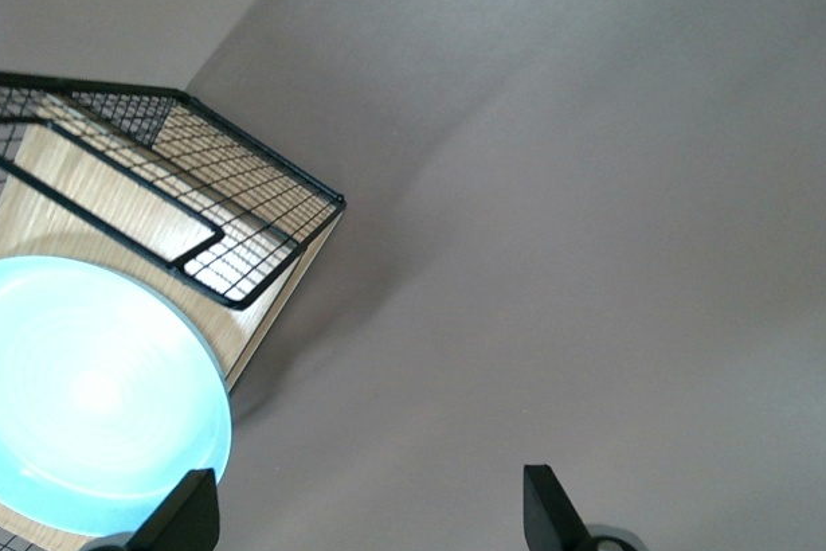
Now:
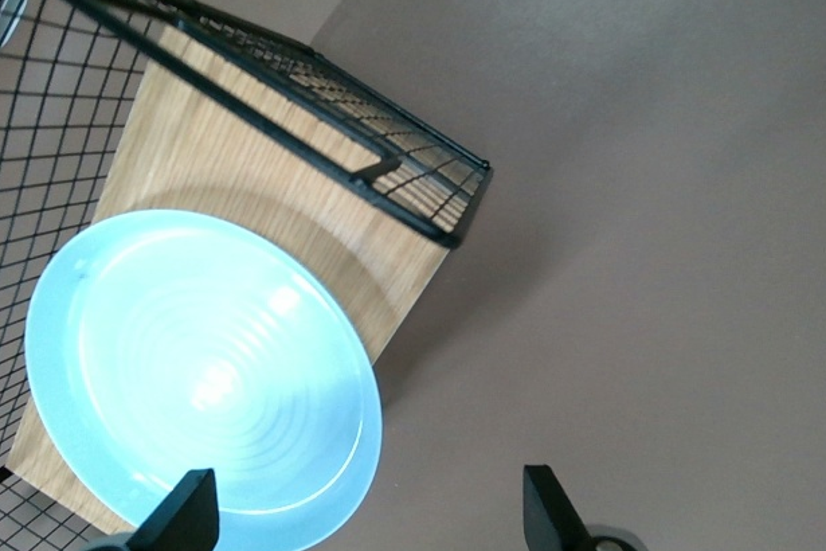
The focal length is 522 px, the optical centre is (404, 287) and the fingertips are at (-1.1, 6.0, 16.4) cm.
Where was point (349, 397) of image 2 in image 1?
[208, 401]
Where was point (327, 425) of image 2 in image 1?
[192, 423]
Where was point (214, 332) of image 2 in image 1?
[93, 351]
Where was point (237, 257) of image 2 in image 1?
[108, 292]
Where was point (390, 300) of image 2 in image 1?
[238, 324]
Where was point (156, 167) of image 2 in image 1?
[36, 216]
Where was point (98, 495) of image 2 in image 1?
out of view
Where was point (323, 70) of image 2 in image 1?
[196, 116]
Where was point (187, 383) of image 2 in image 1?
[71, 393]
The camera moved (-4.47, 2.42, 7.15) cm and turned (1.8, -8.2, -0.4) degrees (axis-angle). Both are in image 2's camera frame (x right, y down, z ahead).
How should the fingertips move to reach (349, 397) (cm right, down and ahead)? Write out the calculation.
In image 1: (208, 401)
Lens distortion: small
Without the rotation = (208, 401) rotated by (-1.8, 8.2, 0.4) degrees = (288, 412)
Shift in x = 288 - 349 = -61 px
Pixels from centre = 288 - 404 = -116 px
Depth = (focal length · move right - pixels from centre · move ahead) / shift = (522 · (-4.47) - (-116) · 7.15) / (-61) = (-2333.34 - (-829.4)) / (-61) = -1503.94 / (-61) = 24.7 cm
Right of the camera = (x - centre x) · depth / focal length = (349 - 404) · 24.7 / 522 = -2.6 cm
Down from the camera = (y - centre y) · depth / focal length = (397 - 287) · 24.7 / 522 = 5.2 cm
Offset = (right, down, depth) - fingertips = (-2.6, 5.2, 24.7) - (-1.1, 6.0, 16.4) = (-1.5, -0.8, 8.3) cm
Between the fingers? no
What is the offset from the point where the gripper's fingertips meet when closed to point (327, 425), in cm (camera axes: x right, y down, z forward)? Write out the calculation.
In image 1: (192, 423)
Lens distortion: small
Without the rotation = (192, 423) rotated by (-1.8, 8.2, 0.4) degrees = (272, 433)
Shift in x = 272 - 327 = -55 px
Pixels from centre = 272 - 404 = -132 px
Depth = (focal length · move right - pixels from centre · move ahead) / shift = (522 · (-4.47) - (-132) · 7.15) / (-55) = (-2333.34 - (-943.8)) / (-55) = -1389.54 / (-55) = 25.3 cm
Right of the camera = (x - centre x) · depth / focal length = (327 - 404) · 25.3 / 522 = -3.7 cm
Down from the camera = (y - centre y) · depth / focal length = (425 - 287) · 25.3 / 522 = 6.7 cm
Offset = (right, down, depth) - fingertips = (-3.7, 6.7, 25.3) - (-1.1, 6.0, 16.4) = (-2.6, 0.7, 8.9) cm
Between the fingers? no
